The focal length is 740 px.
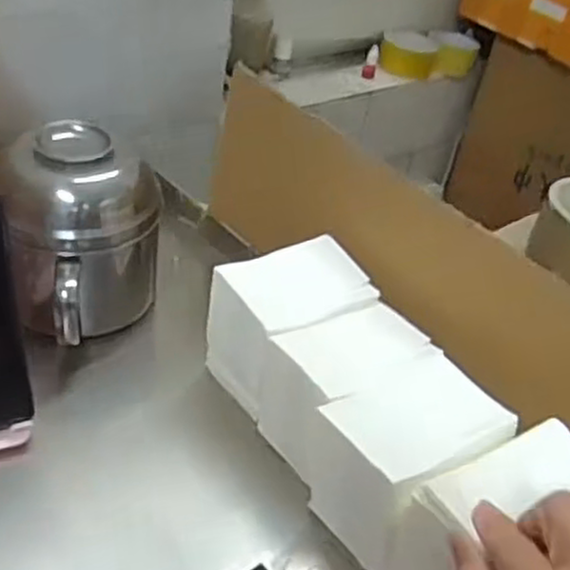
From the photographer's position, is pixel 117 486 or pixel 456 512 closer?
pixel 456 512

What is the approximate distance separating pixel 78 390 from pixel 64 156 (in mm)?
175

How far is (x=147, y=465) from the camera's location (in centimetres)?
50.7

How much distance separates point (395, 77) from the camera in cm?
118.7

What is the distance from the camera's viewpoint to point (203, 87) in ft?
2.894

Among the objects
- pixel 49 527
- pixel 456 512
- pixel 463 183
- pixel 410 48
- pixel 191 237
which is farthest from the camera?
pixel 463 183

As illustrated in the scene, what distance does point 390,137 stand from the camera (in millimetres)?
1240

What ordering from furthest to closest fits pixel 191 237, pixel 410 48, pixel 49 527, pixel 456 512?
pixel 410 48, pixel 191 237, pixel 49 527, pixel 456 512

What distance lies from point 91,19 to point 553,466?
60.7 cm

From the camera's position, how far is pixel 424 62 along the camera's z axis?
1.216m

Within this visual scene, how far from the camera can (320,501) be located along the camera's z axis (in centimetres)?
47.5

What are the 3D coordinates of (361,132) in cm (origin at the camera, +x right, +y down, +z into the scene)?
(11.9, -24.0, 119.0)

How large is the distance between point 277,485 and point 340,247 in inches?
7.11

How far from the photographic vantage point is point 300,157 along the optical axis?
1.923 feet

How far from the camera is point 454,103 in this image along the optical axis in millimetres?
1313

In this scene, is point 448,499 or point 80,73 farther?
point 80,73

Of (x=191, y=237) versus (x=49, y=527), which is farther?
(x=191, y=237)

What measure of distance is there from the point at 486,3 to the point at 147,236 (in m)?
0.854

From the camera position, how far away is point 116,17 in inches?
30.33

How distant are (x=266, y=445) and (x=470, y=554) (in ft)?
0.627

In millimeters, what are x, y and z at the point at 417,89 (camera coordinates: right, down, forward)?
(214, -318, 1235)

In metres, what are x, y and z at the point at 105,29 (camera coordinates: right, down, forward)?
(-0.188, -0.266, 0.766)

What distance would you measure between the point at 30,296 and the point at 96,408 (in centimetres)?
10.7
